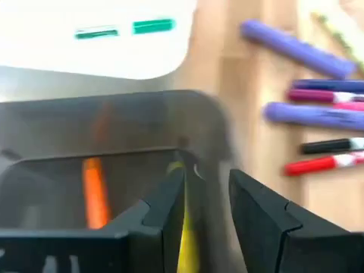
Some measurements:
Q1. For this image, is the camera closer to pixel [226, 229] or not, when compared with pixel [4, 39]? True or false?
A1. True

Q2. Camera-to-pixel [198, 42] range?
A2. It's roughly 10.7 inches from the lens.

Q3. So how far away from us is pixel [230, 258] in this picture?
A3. It's 7.4 inches away.

